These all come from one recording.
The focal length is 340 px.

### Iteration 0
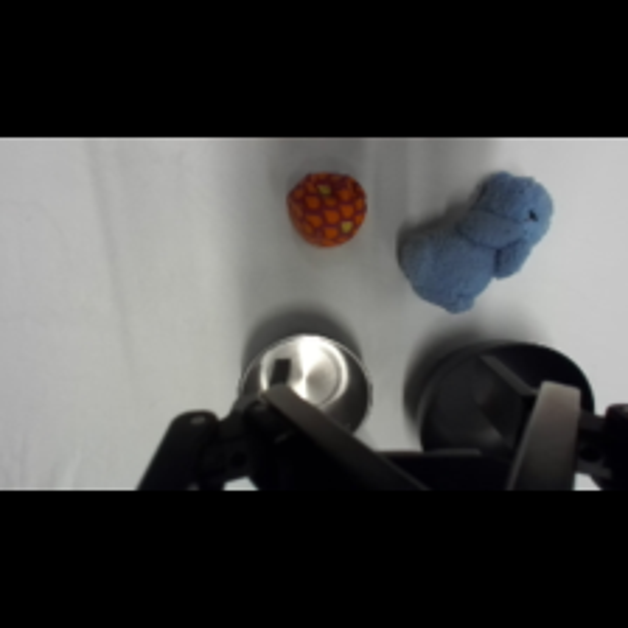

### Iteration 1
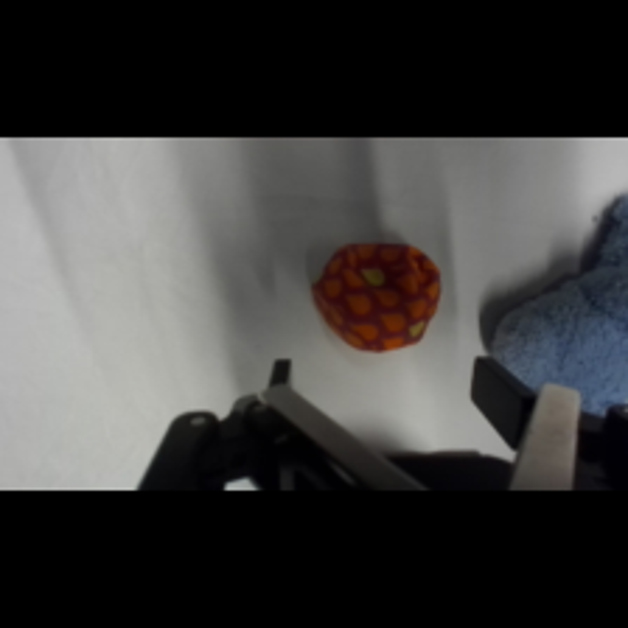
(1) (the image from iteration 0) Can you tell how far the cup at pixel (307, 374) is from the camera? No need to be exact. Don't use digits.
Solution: three hundred seventy-seven millimetres
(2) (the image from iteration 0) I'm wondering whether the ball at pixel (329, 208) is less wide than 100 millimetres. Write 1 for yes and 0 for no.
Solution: 1
